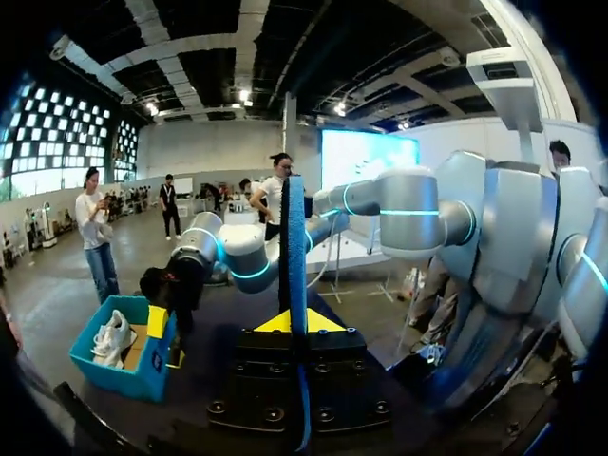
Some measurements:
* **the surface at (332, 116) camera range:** 752.0cm
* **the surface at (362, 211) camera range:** 47.2cm
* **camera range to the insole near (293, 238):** 8.8cm
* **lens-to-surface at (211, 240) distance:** 40.9cm
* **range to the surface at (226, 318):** 71.7cm
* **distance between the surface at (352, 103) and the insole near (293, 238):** 838.5cm
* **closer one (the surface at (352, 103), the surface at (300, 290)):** the surface at (300, 290)
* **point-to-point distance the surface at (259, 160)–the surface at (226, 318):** 774.0cm
